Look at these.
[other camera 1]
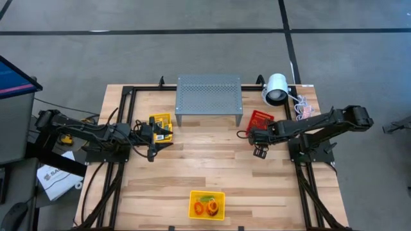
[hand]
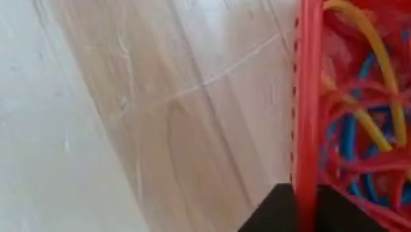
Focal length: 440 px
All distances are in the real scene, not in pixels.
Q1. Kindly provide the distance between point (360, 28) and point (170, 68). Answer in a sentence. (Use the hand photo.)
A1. As the crow flies, point (360, 28) to point (170, 68) is 6.4 cm.

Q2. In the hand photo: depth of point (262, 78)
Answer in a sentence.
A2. In camera coordinates, point (262, 78) has a depth of 14.9 cm.

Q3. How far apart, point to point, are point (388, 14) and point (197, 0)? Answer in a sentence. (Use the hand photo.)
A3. The actual distance between point (388, 14) and point (197, 0) is close to 6.5 cm.

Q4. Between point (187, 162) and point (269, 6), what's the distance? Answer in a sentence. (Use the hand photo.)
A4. A string stretched from point (187, 162) to point (269, 6) would measure 5.9 cm.

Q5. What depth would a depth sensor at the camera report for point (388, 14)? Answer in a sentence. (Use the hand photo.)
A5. In camera coordinates, point (388, 14) has a depth of 14.5 cm.

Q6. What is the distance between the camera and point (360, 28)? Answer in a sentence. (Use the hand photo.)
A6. The estimated depth of point (360, 28) from the camera is 14.3 cm.

